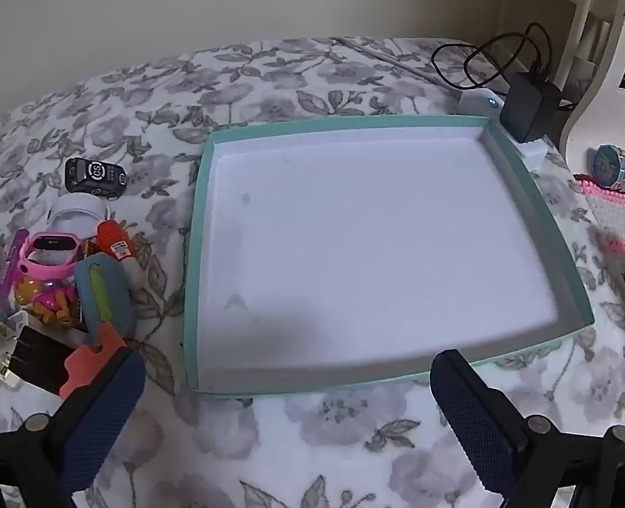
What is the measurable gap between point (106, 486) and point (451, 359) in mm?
239

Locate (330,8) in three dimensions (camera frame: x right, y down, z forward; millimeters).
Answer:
(38, -401, 460)

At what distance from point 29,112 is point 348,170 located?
61.0 centimetres

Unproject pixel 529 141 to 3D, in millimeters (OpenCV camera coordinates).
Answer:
(229, -115, 294)

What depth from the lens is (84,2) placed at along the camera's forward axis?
366 mm

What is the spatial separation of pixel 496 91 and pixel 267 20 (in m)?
0.372

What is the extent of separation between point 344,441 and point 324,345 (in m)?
0.067

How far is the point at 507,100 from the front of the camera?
28.5cm

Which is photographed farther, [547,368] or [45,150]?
[45,150]

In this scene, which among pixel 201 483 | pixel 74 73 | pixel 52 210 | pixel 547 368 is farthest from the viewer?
pixel 74 73

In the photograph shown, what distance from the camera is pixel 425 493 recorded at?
17.2 centimetres

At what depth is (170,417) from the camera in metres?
0.202

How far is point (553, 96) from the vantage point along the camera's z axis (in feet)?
0.796

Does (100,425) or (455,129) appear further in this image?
(455,129)

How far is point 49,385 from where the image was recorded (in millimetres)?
184

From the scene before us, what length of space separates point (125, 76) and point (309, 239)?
17.86 inches

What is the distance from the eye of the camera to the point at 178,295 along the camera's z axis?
252mm

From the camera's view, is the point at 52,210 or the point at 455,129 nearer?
the point at 52,210

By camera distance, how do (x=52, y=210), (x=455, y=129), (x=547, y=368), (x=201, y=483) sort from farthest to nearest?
(x=455, y=129)
(x=52, y=210)
(x=547, y=368)
(x=201, y=483)

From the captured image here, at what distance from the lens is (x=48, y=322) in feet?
0.698

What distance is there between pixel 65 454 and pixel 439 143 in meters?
0.370

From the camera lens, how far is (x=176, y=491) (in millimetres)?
174

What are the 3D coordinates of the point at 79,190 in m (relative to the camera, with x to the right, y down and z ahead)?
(-0.211, -0.058, 0.258)
